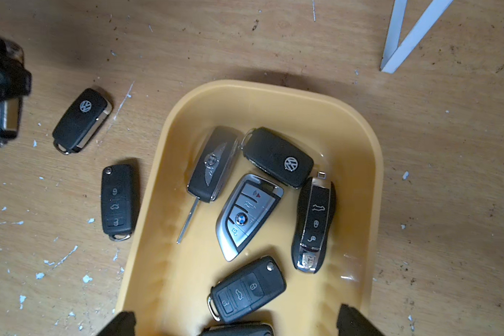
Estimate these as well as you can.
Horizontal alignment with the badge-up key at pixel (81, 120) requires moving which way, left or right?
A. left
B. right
A

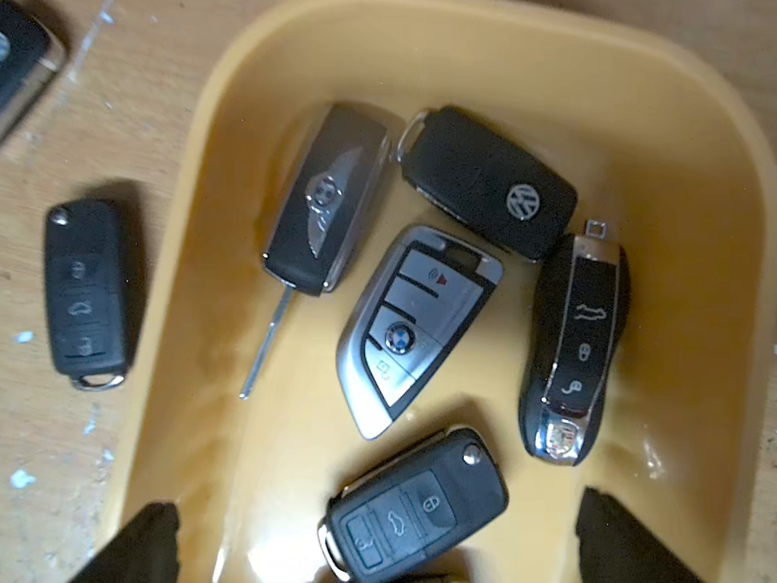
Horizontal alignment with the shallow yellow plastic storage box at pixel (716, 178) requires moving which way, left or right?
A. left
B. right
B

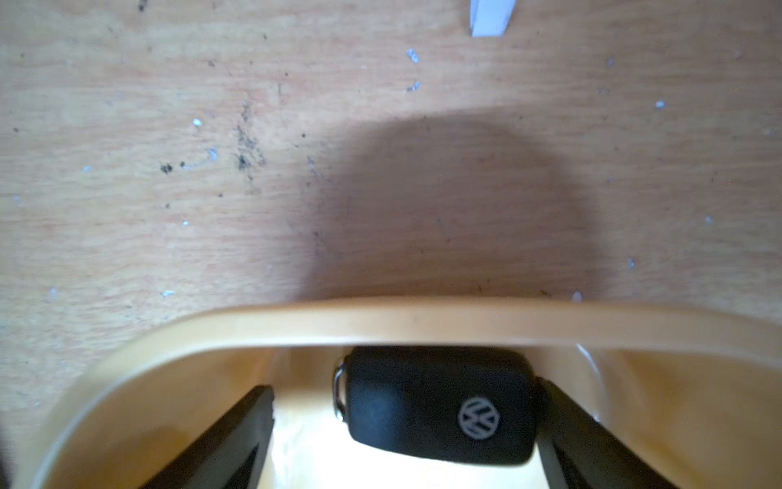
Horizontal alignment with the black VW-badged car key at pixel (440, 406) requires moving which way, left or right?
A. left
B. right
B

